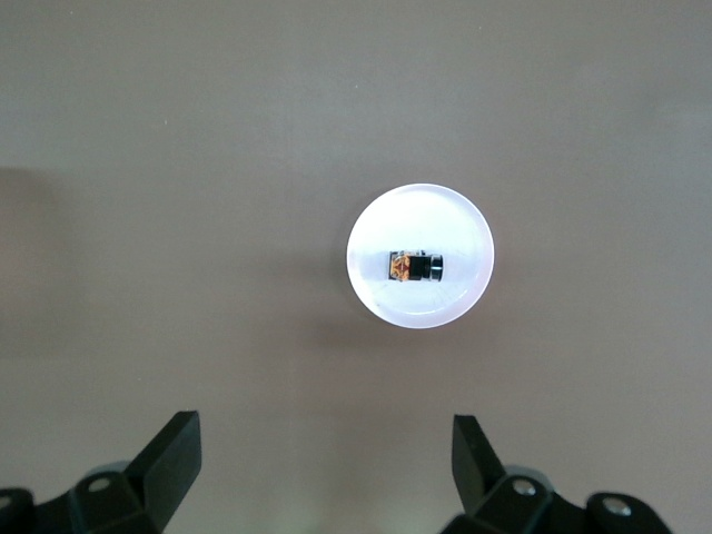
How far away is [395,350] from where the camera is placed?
0.584 metres

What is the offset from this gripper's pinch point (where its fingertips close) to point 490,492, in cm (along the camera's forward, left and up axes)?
(-5.5, -4.4, 0.3)

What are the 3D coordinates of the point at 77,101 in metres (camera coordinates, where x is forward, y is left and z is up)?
(0.528, 0.348, 0.207)

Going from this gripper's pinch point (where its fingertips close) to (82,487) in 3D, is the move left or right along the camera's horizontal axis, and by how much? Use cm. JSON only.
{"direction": "left", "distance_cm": 5.9}

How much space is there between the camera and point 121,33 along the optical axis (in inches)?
20.14

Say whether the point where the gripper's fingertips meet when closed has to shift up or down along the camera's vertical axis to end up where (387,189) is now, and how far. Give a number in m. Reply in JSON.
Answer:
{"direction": "up", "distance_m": 0.160}

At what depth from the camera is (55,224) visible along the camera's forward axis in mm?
558

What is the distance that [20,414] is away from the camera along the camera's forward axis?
0.613 metres

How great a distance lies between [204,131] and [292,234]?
0.166 metres

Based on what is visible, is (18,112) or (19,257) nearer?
(18,112)

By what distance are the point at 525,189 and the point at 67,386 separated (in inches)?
26.75

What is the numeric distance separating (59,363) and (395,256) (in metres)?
0.491

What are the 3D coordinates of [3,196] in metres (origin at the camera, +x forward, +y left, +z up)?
(0.553, 0.460, 0.094)

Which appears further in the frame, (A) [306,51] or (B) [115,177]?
(B) [115,177]

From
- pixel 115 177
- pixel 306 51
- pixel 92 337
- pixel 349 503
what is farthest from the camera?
pixel 349 503

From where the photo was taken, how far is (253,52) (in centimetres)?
51.3

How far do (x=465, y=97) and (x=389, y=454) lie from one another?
490 mm

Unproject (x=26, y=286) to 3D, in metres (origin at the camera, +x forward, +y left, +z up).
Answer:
(0.576, 0.449, -0.024)

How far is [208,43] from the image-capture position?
0.512 m

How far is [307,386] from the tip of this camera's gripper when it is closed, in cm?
44.9

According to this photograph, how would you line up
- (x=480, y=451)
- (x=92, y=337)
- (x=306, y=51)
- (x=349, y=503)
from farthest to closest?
1. (x=349, y=503)
2. (x=92, y=337)
3. (x=306, y=51)
4. (x=480, y=451)

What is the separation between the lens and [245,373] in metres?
0.594

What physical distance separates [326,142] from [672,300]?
1.632 ft

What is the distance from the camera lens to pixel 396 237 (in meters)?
0.554

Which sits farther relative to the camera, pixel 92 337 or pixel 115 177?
pixel 92 337

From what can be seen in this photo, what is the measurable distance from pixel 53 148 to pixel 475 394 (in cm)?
63.9

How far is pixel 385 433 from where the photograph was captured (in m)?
0.608
